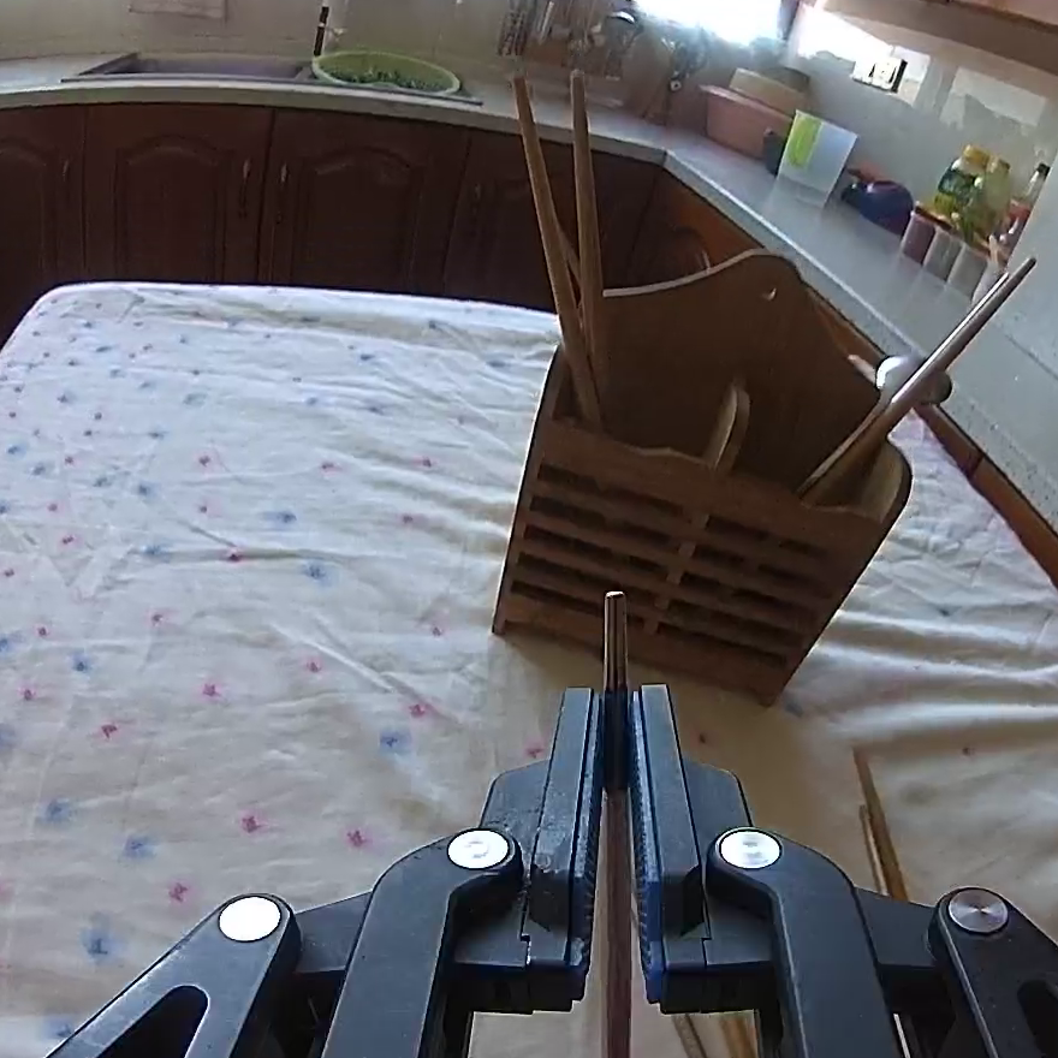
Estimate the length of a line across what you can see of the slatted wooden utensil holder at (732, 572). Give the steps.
Real size ≈ 14.2 cm
Opposite edges: (536, 417), (900, 512)
Size in pixels = √((900 - 536)² + (512 - 417)²) = 376 px
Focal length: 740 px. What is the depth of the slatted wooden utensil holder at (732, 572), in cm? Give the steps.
Depth = focal length × real size / size in pixels = 740 × 14.2 / 376 = 27.9 cm
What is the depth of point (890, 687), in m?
0.372
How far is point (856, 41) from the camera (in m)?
1.508
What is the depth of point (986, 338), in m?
0.848
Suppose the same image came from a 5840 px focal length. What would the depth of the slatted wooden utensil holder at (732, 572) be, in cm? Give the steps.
Depth = focal length × real size / size in pixels = 5840 × 14.2 / 376 = 220.6 cm
